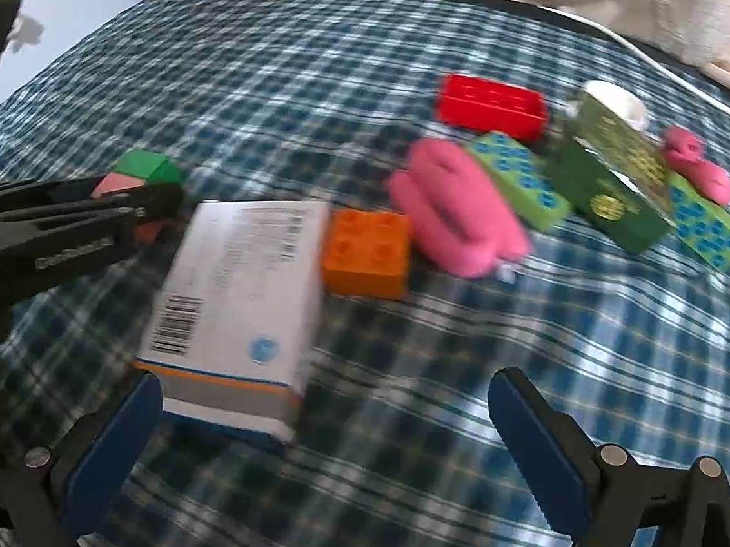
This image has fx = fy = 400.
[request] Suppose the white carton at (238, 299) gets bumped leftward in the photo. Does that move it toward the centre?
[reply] no
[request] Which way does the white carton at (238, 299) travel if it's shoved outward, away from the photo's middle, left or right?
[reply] left
